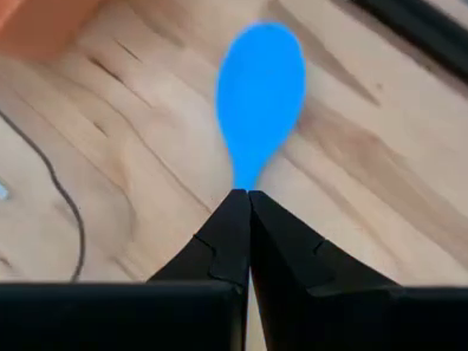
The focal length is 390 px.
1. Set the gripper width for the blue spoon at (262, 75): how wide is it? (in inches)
2.2 inches.
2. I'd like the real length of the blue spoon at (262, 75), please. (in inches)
4.0 inches.
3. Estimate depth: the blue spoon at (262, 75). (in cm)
25.8 centimeters.
